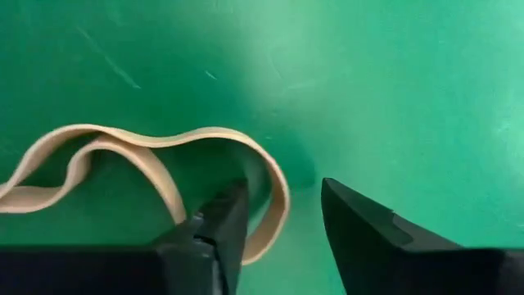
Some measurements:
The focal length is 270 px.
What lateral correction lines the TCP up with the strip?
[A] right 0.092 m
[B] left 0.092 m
[B]
